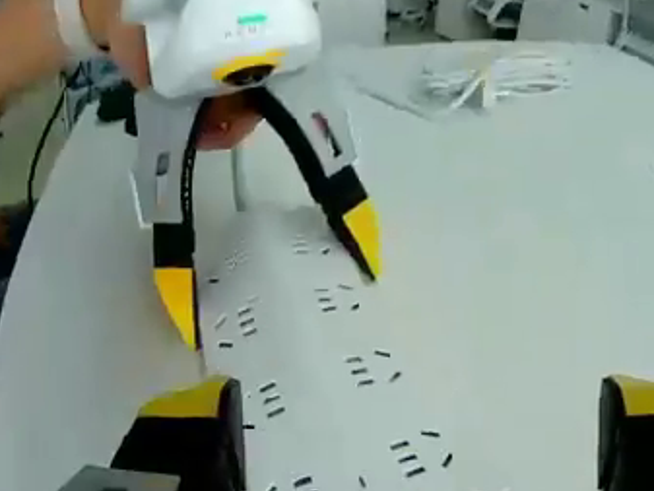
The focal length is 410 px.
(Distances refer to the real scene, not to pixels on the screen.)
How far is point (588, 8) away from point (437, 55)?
86.38 inches

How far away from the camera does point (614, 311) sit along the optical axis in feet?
0.685

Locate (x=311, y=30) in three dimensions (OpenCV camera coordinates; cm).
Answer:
(-0.9, -8.4, 14.6)

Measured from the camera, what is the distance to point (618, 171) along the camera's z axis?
1.072 feet

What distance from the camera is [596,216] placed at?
0.919ft

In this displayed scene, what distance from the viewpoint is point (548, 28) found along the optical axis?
7.221 feet

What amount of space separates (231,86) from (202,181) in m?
0.209

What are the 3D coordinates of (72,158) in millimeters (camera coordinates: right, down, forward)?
(-316, -93, 423)

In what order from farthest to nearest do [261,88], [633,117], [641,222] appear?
[633,117]
[641,222]
[261,88]

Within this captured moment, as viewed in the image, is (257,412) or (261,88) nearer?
(257,412)

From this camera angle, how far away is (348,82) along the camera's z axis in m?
0.525

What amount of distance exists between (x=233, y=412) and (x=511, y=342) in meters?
0.164

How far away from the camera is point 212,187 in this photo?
0.346m

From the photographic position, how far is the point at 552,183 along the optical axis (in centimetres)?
31.8

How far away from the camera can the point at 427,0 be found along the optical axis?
3.430 m

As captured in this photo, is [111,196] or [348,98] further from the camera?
[348,98]

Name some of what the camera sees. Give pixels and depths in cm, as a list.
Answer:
- strip [325, 389]: 16.9 cm

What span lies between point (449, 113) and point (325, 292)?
0.313 meters
